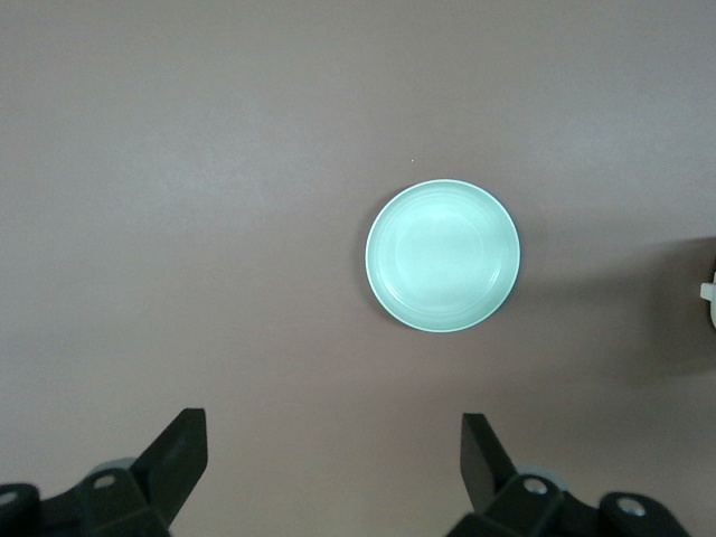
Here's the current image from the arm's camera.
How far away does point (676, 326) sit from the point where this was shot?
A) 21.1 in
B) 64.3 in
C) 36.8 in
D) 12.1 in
A) 21.1 in
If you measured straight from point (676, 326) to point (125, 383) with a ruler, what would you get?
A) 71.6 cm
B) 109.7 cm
A) 71.6 cm
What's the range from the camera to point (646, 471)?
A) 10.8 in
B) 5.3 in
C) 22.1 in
C) 22.1 in
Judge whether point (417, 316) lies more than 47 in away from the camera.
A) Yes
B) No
B) No
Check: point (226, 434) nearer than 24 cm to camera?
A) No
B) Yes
A) No
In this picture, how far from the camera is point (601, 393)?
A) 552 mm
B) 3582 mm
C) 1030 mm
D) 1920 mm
A) 552 mm
